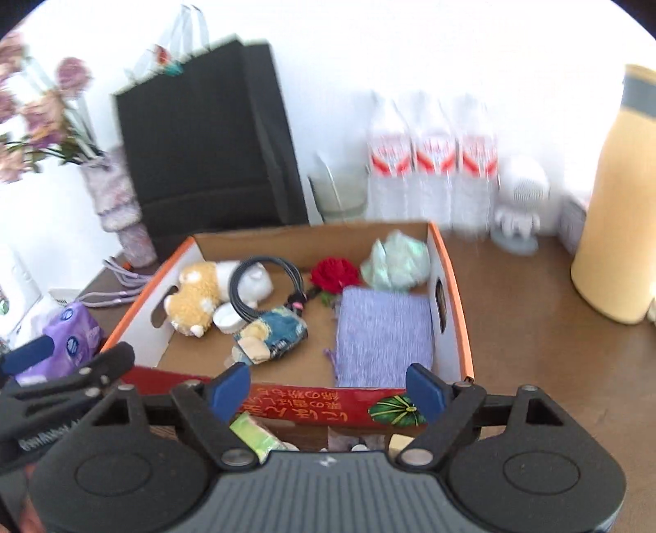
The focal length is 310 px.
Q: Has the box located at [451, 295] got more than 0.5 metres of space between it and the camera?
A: No
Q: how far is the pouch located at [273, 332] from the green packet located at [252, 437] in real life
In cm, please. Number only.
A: 11.7
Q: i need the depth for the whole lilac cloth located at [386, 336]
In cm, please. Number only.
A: 29.2
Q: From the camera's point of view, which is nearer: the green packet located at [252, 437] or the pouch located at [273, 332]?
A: green packet
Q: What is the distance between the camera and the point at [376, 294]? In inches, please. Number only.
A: 13.1
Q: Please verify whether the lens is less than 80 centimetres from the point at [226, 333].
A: Yes
